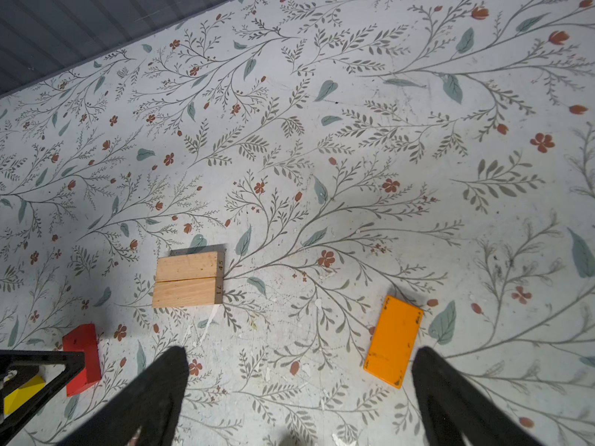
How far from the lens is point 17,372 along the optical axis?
248 millimetres

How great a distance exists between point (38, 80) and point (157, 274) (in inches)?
22.44

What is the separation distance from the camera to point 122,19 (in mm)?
433

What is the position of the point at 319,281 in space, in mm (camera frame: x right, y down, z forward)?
(21, 51, 236)

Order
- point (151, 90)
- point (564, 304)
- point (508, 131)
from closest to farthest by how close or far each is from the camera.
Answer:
point (564, 304)
point (508, 131)
point (151, 90)

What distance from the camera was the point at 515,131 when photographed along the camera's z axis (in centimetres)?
21.9

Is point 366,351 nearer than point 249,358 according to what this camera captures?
Yes

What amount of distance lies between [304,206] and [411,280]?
12.0 centimetres

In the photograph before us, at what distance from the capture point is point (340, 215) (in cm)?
24.6

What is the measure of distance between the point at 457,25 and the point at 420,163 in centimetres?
15.6

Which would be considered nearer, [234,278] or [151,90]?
[234,278]

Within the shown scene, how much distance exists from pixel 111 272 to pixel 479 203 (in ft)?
1.32

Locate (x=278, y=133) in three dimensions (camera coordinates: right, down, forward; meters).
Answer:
(-0.023, -0.099, 0.292)

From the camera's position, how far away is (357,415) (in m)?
0.20

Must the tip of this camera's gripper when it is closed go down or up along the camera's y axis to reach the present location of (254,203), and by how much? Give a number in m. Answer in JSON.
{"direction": "up", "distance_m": 0.069}

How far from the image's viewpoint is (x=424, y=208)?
0.23m

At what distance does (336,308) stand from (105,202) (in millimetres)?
334

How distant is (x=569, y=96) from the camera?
0.21 m

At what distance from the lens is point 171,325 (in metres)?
0.27

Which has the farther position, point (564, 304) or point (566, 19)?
point (566, 19)

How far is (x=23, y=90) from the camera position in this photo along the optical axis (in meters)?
0.49

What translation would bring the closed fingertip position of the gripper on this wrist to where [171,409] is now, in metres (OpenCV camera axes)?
(-0.042, 0.009, -0.011)

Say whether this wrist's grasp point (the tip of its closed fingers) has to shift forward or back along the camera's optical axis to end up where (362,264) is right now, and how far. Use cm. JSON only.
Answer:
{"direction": "forward", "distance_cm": 13.3}

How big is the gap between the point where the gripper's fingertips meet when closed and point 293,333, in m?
0.14

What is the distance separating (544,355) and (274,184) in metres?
0.26

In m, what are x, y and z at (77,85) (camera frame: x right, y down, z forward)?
(-0.384, -0.226, 0.437)

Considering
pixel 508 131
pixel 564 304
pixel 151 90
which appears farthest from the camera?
pixel 151 90
